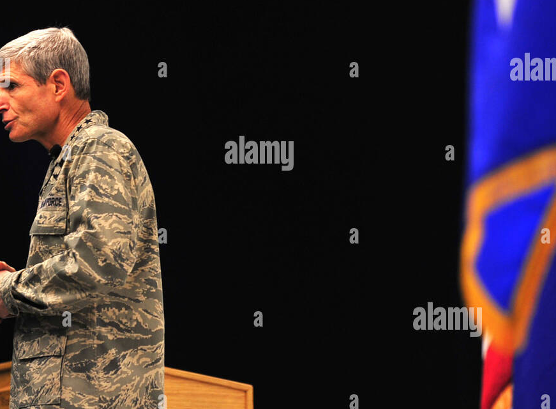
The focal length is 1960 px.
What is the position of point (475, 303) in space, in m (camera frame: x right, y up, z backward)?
(0.47, -0.23, -4.63)

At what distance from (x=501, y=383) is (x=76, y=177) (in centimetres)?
119

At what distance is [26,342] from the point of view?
4.26 meters

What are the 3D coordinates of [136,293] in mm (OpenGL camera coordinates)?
(-315, -198, -4351)

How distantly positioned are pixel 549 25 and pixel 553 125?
24cm

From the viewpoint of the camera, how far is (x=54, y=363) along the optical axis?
4160 millimetres

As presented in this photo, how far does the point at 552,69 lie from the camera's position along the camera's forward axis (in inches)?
180

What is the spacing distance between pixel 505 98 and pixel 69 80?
103 centimetres

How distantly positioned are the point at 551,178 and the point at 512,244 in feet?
0.59

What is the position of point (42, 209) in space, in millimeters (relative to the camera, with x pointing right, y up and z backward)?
(-524, -11, -4359)

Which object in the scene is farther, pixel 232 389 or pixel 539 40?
pixel 232 389

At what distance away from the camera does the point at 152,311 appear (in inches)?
173

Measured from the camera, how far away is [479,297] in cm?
460

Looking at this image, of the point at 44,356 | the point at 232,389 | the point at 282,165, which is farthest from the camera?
the point at 282,165

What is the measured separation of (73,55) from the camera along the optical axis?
182 inches

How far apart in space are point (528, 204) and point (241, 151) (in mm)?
3876

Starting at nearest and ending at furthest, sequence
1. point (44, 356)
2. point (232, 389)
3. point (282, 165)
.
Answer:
1. point (44, 356)
2. point (232, 389)
3. point (282, 165)

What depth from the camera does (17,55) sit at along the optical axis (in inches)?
178

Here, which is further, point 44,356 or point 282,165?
point 282,165

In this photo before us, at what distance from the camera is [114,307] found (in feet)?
14.1

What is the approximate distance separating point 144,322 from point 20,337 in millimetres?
277

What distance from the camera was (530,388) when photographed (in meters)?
4.52

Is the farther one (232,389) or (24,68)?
(232,389)
